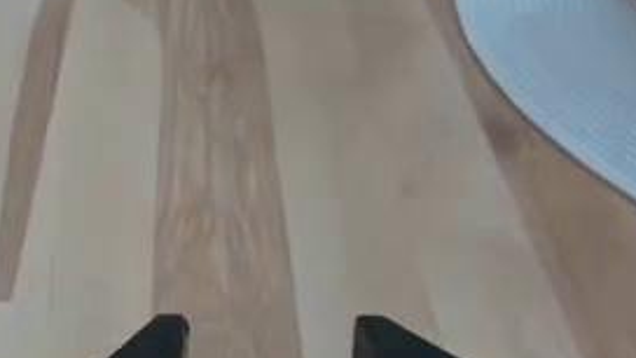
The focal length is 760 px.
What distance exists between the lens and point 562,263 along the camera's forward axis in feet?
0.91

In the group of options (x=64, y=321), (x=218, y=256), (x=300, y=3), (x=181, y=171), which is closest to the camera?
(x=64, y=321)

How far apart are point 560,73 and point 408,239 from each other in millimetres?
139

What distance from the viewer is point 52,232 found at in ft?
0.81

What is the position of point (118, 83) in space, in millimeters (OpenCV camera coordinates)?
(-85, -41, 317)

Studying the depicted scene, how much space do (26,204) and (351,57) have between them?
0.545 feet

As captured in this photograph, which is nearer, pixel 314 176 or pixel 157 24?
pixel 314 176

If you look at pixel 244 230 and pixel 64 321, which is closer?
pixel 64 321

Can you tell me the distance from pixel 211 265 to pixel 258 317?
2.5cm

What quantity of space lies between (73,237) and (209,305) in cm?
5.4

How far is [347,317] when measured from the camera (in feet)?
0.79

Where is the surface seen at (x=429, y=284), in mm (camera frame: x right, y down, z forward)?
(35, 35, 258)

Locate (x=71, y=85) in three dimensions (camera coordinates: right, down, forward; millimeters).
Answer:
(-104, -40, 311)

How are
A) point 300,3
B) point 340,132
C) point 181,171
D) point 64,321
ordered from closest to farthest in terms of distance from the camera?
point 64,321 < point 181,171 < point 340,132 < point 300,3

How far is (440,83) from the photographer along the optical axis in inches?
13.79

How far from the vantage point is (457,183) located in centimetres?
29.9

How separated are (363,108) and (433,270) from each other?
9.0 cm

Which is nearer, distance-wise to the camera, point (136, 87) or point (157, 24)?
point (136, 87)

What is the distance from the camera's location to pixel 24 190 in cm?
26.1

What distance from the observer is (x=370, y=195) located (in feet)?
0.94

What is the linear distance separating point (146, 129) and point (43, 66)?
63mm

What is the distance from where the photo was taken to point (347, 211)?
0.28 metres

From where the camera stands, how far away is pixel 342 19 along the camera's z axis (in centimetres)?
38.0
